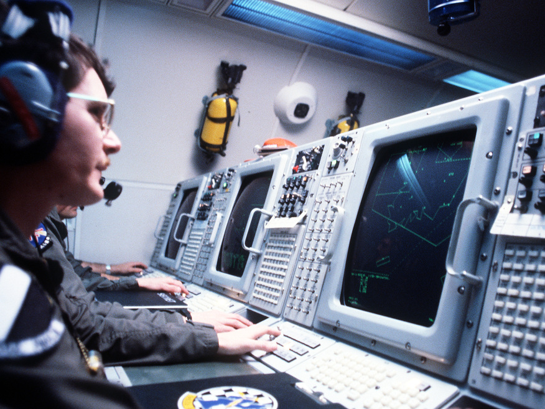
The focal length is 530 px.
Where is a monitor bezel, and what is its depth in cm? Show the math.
Pixel: (470, 232)
Edge pixels: (394, 357), (473, 97)
Size in the image = √((473 − 394)² + (357 − 97)²) = 272 px
Actual size ≈ 54.1 cm
Depth = focal length × actual size / size in the image = 530 × 54.1 / 272 = 105.4 cm
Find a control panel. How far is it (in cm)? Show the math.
Pixel: (285, 230)
Edge pixels: (262, 309), (316, 142)
Size in the image = √((316 − 262)² + (309 − 142)²) = 176 px
Actual size ≈ 52.7 cm
Depth = focal length × actual size / size in the image = 530 × 52.7 / 176 = 158.7 cm
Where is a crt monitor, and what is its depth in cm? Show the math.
Pixel: (419, 233)
Edge pixels: (386, 353), (451, 103)
Size in the image = √((451 − 386)² + (353 − 103)²) = 258 px
Actual size ≈ 56.3 cm
Depth = focal length × actual size / size in the image = 530 × 56.3 / 258 = 115.7 cm
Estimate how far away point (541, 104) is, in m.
1.000
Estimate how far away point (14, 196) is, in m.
0.809
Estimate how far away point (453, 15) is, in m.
1.662
